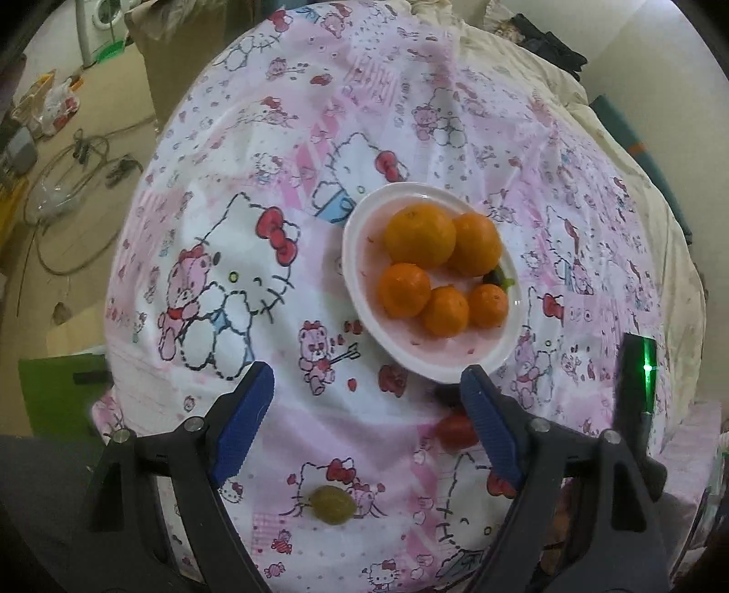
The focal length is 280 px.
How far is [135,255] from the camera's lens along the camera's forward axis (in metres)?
0.20

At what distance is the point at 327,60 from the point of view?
29.5 centimetres

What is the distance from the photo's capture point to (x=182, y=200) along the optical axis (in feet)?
0.64

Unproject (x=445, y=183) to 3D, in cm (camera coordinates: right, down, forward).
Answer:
(9.5, -13.1, 31.1)

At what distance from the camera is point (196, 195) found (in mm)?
197

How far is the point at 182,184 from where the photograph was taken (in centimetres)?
20.6

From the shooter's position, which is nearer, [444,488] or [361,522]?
[361,522]

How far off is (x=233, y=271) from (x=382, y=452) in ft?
0.57

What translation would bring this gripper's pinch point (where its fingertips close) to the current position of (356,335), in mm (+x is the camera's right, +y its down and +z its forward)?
(-8, -2, 86)

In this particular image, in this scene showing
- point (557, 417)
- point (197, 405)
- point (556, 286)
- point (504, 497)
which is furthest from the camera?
point (556, 286)

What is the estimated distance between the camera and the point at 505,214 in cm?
33.1

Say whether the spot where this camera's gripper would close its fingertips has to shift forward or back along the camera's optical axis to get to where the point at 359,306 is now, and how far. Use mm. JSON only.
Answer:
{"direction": "forward", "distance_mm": 72}

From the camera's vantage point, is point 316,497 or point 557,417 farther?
point 557,417

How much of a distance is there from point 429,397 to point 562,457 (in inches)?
6.94

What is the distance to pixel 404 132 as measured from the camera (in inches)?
12.40

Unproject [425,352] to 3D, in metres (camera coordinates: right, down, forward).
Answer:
(0.050, 0.050, 0.229)

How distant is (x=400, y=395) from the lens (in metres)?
0.21

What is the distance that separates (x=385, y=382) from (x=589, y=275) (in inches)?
14.79

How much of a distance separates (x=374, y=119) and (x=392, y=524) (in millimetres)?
418

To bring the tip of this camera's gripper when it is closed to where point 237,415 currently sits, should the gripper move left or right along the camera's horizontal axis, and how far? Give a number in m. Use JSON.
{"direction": "left", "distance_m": 0.041}

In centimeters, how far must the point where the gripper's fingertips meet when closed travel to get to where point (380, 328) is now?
7.9

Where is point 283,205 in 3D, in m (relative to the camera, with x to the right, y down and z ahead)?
(-0.067, -0.071, 0.214)

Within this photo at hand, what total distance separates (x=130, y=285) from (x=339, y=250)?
19.4 cm

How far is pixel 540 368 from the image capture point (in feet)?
0.85

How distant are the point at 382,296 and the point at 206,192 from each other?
0.565 ft

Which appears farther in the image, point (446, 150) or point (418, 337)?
point (446, 150)

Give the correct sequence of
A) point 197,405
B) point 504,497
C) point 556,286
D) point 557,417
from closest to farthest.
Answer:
1. point 197,405
2. point 504,497
3. point 557,417
4. point 556,286
